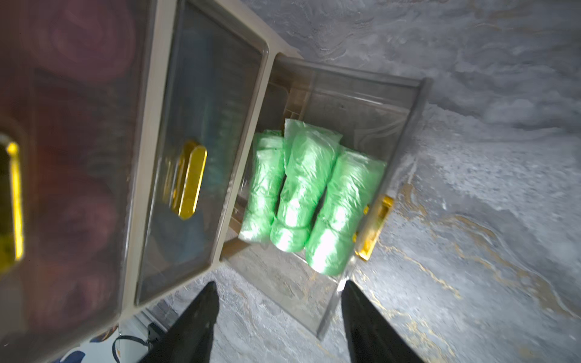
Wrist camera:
If a scanner moves across this frame left to right, which of the gold handle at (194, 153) or the whole green roll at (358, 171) gets scanned earlier?
Answer: the gold handle
In image pixels, stepping by dx = x of the whole green roll minus x of the gold handle moves you which way, right or left?
Answer: right
